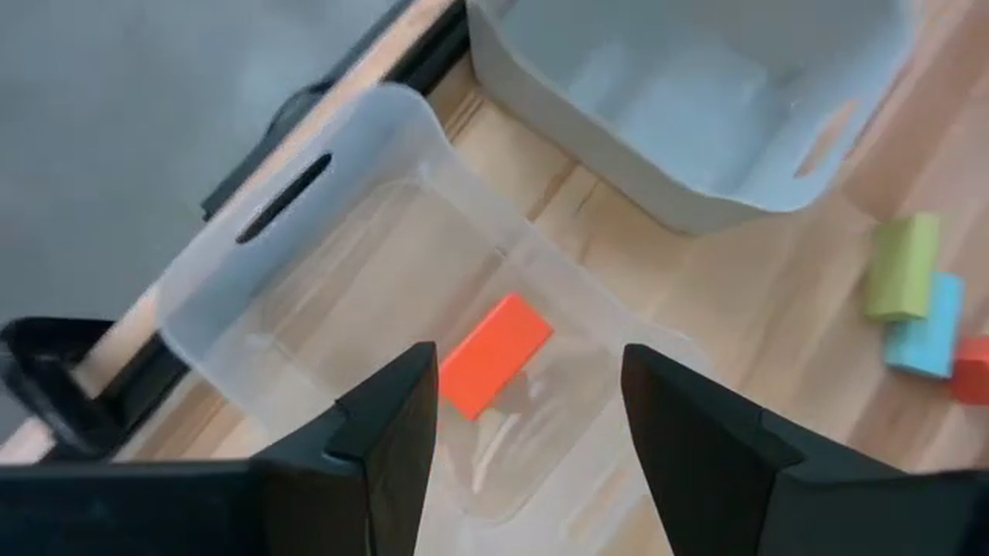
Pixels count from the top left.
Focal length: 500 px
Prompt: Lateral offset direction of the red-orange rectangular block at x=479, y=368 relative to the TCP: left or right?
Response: left

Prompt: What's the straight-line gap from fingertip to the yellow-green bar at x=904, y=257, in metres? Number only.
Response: 0.288

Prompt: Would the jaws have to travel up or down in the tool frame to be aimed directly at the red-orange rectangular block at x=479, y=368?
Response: down

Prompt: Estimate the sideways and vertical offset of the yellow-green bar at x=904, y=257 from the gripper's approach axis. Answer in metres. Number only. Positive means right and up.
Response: 0.224, -0.028

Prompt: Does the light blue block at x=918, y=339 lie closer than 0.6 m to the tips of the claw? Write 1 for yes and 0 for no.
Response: 1

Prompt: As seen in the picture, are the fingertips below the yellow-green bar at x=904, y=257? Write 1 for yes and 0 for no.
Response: 1

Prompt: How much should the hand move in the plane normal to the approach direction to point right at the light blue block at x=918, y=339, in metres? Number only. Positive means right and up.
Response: 0.236, -0.075

